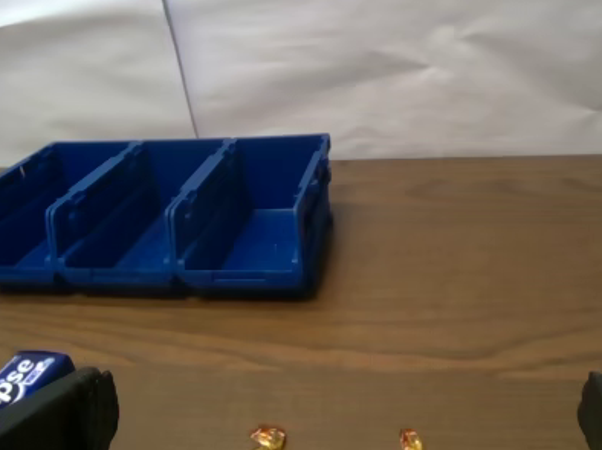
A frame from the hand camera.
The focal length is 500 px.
Suppose the photo fades out column by column, beginning on the right. Is the blue tray at (197,214) gone before the middle of the picture? Return JSON.
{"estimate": "no"}
Were the blue packet at (35,368) moved across to the gripper's other side, would it appear left of the gripper in the image? Return JSON.
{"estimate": "no"}
